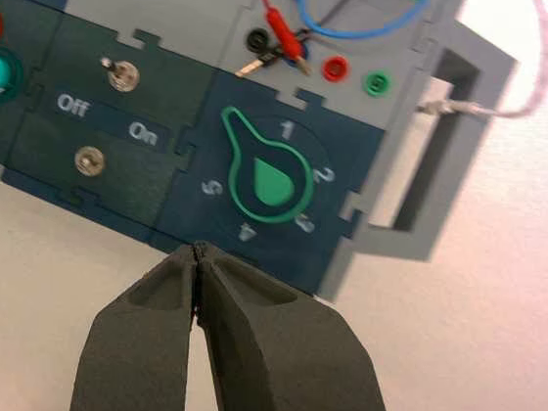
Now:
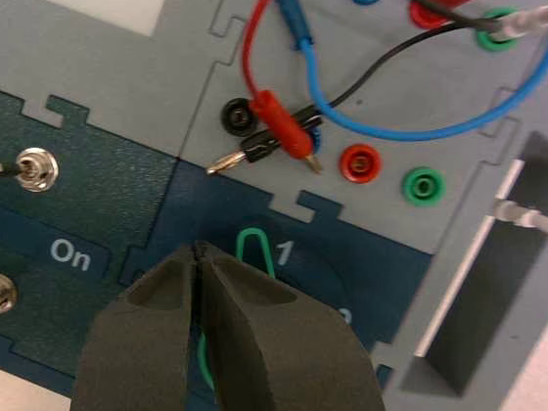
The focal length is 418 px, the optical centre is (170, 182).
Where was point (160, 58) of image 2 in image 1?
[207, 5]
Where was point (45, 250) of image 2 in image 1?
[126, 130]
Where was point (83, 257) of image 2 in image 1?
[152, 135]
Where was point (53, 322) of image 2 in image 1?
[128, 181]
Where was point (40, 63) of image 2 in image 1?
[130, 9]
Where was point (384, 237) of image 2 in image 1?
[352, 118]
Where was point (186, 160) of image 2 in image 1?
[222, 69]
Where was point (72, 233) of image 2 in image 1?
[145, 118]
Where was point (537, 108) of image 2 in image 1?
[445, 33]
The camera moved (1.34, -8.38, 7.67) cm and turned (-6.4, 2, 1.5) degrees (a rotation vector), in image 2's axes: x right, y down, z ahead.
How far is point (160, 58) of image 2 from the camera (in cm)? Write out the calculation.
Match in image 1: (207, 5)
Lens distortion: small
Corrected for the turn = (207, 5) rotated by (6.4, -2, -1.5) degrees = (188, -53)
Disparity in y = -53 - 58 = -111 px
Pixels from centre = -53 - 182 = -235 px
Depth = (focal length × move down - pixels from centre × move ahead) / disparity = (418 × (-8.38) - (-235) × 7.67) / (-111) = (-3502.84 - (-1802.45)) / (-111) = -1700.39 / (-111) = 15.3 cm
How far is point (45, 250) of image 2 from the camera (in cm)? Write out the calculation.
Match in image 1: (126, 130)
Lens distortion: small
Corrected for the turn = (126, 130) rotated by (6.4, -2, -1.5) degrees = (108, 83)
Disparity in y = 83 - 250 = -167 px
Pixels from centre = 83 - 182 = -99 px
Depth = (focal length × move down - pixels from centre × move ahead) / disparity = (418 × (-8.38) - (-99) × 7.67) / (-167) = (-3502.84 - (-759.33)) / (-167) = -2743.51 / (-167) = 16.4 cm
